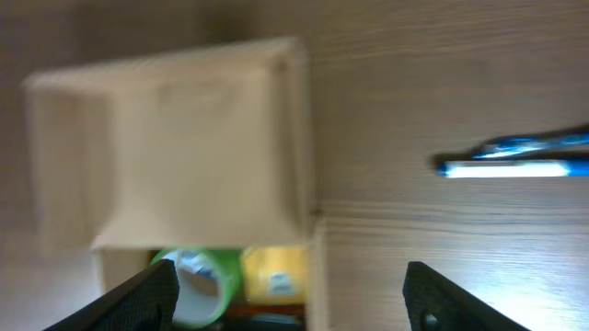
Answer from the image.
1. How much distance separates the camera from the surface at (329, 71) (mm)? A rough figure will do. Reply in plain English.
The camera is 299 millimeters from the surface at (329, 71).
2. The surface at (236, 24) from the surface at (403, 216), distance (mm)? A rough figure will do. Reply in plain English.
I get 263 millimeters.
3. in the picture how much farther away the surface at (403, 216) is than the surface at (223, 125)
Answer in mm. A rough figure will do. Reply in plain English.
76 millimeters behind.
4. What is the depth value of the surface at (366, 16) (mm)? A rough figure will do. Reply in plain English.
That's 286 millimeters.
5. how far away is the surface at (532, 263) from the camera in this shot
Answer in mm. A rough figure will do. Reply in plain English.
284 millimeters or so.
